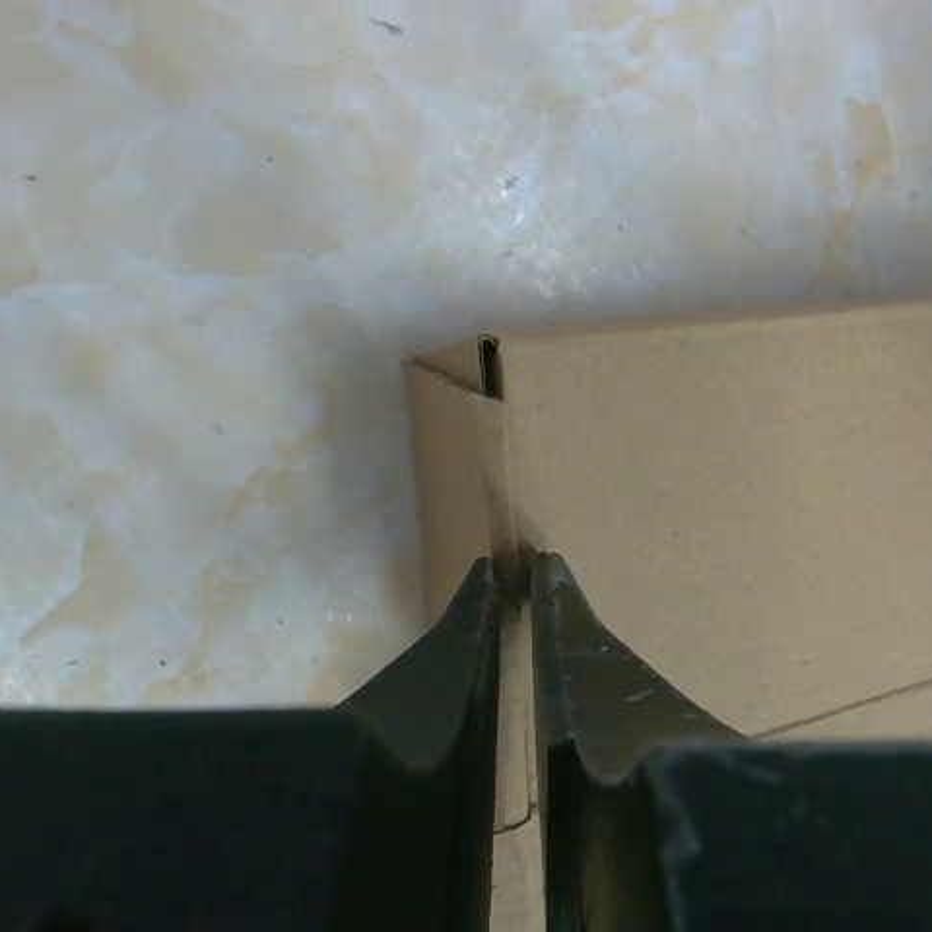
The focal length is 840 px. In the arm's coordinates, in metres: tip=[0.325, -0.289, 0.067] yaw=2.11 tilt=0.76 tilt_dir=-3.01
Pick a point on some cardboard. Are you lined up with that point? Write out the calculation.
Cardboard: at (808, 476)
Going straight down, the gripper lands at: (445, 512)
Gap right in the image ≈ 0.062 m
Gap up in the image ≈ 0.013 m
Image right, in the arm's axes = (cos(yaw), sin(yaw)) = (cos(2.11), sin(2.11)) = (-0.513, 0.858)
Image up, in the arm's axes = (-sin(yaw), cos(yaw)) = (-0.858, -0.513)
Move = gap right · image right + gap up · image up = 0.062 · (-0.513, 0.858) + 0.013 · (-0.858, -0.513) = (-0.043, 0.047) m
Goal = tip + move = (0.325, -0.289) + (-0.043, 0.047) = (0.282, -0.242) m
Distance to move = √((-0.043)² + 0.047²) = 0.064 m
Lined up (within 0.02 m)? 0.064 ≥ 0.02, so no
